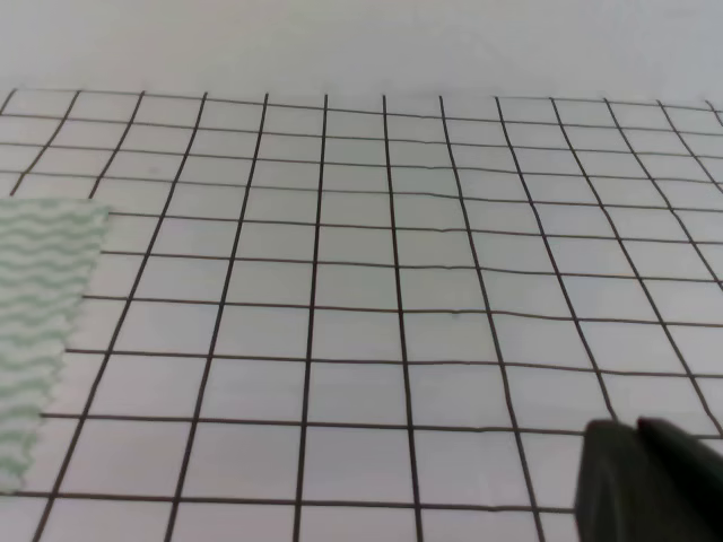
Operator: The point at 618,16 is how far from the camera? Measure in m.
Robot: The camera is 0.547 m from the point at 618,16.
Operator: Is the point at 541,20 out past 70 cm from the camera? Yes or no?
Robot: No
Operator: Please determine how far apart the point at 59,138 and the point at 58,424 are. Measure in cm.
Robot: They're about 26.0 cm apart.
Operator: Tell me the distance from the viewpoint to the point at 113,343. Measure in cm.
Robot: It's roughly 34.3 cm from the lens.
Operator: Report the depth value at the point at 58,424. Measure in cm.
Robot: Somewhere near 30.2 cm.
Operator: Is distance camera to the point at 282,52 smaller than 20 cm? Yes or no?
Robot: No
